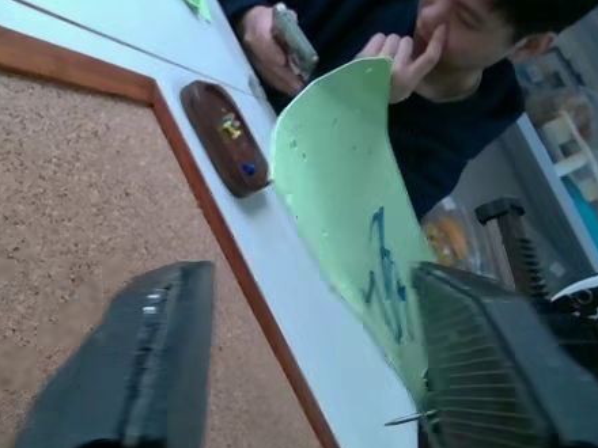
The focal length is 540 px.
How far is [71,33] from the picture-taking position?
0.26 meters

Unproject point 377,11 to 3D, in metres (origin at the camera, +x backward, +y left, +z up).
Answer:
(-0.796, -0.113, 0.309)

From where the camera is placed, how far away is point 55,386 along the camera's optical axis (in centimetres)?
6.2

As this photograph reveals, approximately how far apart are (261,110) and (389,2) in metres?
0.32

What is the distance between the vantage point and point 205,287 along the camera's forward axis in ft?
0.33

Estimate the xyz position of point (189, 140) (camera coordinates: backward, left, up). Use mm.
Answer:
(-336, 69, 53)

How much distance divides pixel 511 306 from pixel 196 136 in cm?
30.0

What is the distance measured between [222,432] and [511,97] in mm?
775

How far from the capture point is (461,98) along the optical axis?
2.537ft

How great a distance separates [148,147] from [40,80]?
73mm

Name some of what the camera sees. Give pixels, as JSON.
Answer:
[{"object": "dark scribble", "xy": [379, 269]}]

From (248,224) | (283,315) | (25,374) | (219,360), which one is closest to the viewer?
(25,374)

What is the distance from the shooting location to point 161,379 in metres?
0.06

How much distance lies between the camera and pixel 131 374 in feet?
0.20

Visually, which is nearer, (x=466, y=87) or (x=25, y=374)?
(x=25, y=374)

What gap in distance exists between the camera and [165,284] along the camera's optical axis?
90 mm

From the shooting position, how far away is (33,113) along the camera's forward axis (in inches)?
7.21

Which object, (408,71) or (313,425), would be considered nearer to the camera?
(313,425)
